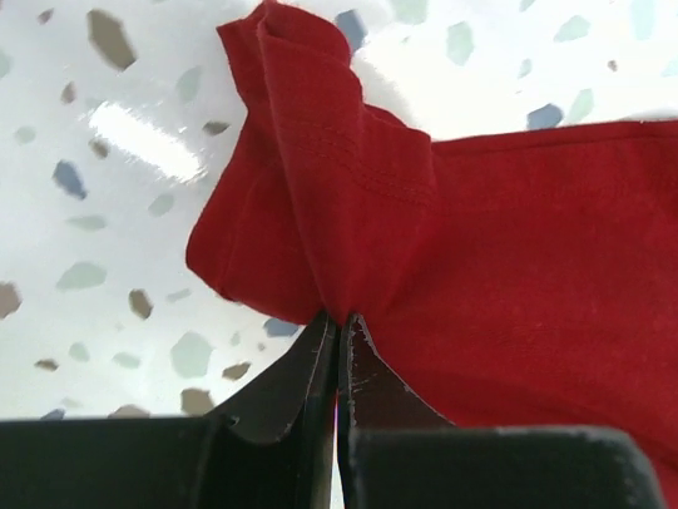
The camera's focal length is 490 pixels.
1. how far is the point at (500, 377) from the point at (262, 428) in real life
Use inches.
6.9
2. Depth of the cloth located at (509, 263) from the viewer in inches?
8.2
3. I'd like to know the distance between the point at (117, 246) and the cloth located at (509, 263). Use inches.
6.5
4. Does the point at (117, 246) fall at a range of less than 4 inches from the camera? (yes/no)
No.
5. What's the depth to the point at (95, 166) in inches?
7.6
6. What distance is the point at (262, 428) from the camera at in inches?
2.7
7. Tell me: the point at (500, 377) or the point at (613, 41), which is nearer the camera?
point at (613, 41)
